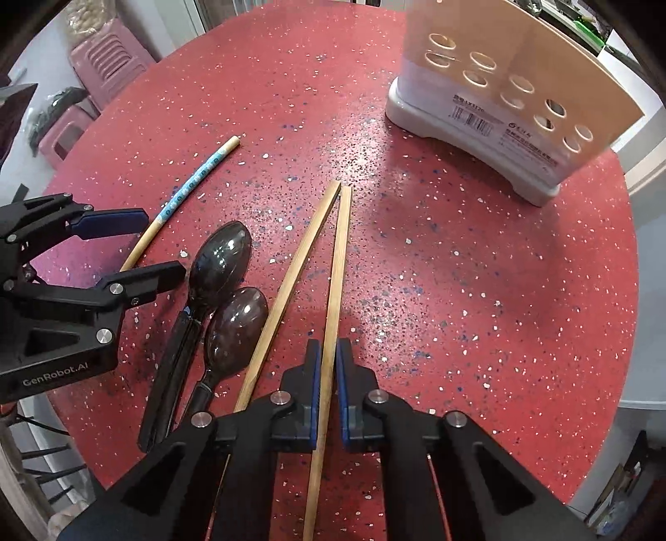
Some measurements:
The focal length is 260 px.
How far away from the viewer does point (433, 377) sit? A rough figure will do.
Roughly 0.14 m
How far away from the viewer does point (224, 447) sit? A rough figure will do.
Roughly 0.06 m
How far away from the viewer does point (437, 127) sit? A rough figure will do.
Roughly 0.17 m
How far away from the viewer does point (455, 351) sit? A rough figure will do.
Roughly 0.15 m
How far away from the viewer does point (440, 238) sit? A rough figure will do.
Roughly 0.16 m
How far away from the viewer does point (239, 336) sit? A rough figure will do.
Roughly 0.14 m
